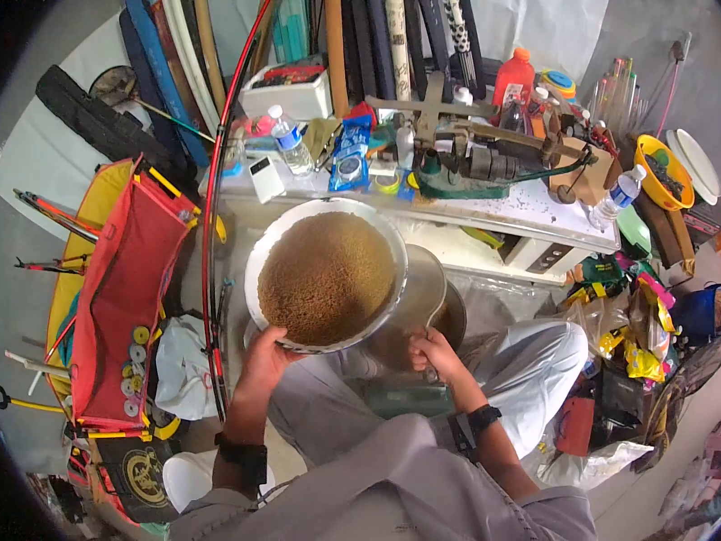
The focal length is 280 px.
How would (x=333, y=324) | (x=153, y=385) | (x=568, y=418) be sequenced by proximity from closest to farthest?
(x=333, y=324), (x=568, y=418), (x=153, y=385)

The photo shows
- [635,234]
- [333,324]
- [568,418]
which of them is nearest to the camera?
[333,324]

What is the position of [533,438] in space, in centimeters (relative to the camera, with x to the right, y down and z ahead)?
(33.2, 33.9, 38.9)

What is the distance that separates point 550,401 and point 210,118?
159.9 centimetres

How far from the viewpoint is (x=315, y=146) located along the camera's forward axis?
2.252 ft

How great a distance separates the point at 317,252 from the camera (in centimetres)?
46.0

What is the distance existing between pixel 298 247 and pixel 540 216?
553 millimetres

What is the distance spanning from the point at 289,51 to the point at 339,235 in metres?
0.890

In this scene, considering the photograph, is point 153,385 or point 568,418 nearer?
point 568,418

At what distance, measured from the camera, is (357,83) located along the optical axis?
650 mm

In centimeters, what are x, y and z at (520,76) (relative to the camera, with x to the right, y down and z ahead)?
(39.5, -49.8, 48.4)

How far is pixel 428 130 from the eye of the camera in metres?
0.415

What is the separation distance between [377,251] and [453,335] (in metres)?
0.506

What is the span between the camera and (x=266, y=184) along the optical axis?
707mm

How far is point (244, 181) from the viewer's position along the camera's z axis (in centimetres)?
75.9

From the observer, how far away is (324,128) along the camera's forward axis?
673 mm

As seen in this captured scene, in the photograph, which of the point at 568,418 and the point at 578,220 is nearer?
the point at 578,220

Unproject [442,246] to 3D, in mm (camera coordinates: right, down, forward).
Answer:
(283, -84, 917)

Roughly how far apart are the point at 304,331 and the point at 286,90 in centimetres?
66.8

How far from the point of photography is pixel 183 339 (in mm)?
914

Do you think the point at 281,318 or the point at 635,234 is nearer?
the point at 281,318

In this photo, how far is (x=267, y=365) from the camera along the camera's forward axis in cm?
37.4

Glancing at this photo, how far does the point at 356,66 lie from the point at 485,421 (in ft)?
2.878
